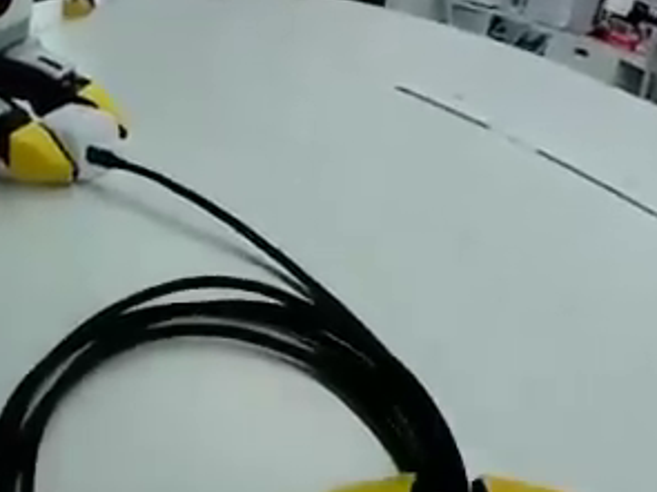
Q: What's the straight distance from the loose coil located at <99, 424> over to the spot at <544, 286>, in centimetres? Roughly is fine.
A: approx. 20 cm
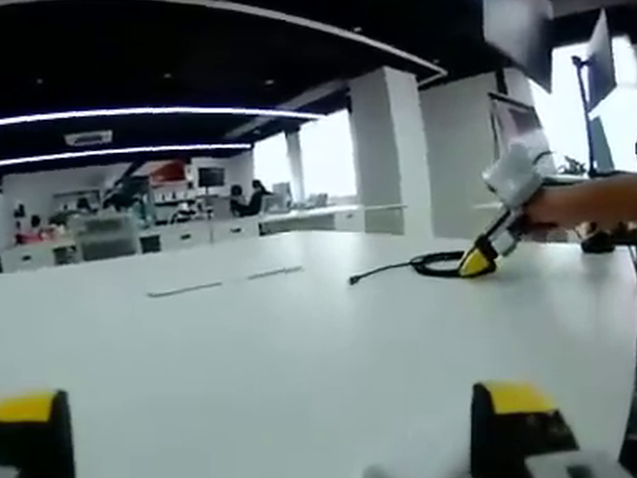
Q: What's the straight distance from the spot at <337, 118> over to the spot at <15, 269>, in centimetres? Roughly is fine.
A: approx. 523 cm
